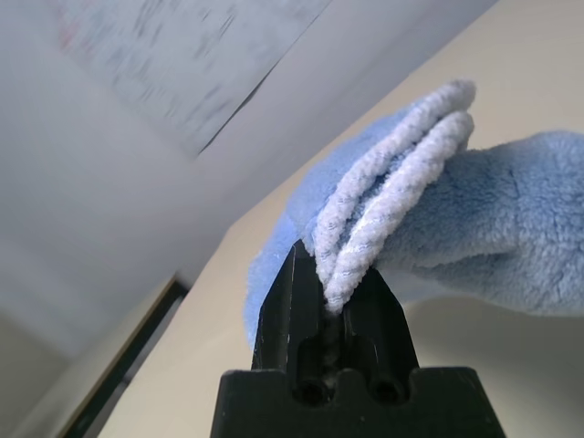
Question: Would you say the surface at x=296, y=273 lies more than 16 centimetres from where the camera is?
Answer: no

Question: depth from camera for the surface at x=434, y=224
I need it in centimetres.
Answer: 11.1 centimetres

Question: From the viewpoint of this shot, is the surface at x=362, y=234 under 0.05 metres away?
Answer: no

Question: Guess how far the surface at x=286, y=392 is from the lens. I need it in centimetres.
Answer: 6.5 centimetres

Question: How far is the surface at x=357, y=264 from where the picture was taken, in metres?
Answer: 0.094 metres

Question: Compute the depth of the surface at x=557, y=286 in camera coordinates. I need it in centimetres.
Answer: 10.5 centimetres

